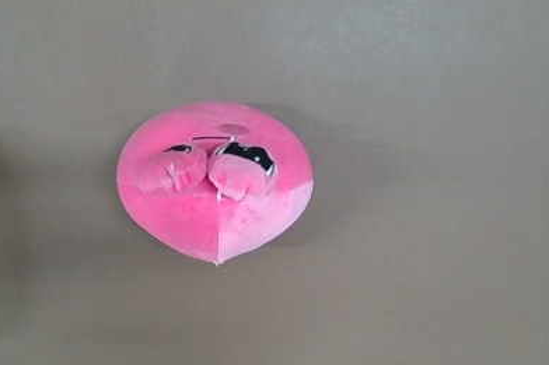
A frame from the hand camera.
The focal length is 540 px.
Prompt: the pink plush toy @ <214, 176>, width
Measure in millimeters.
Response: 174 mm wide.

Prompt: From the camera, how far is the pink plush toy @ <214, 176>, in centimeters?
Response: 43.0 cm or so.

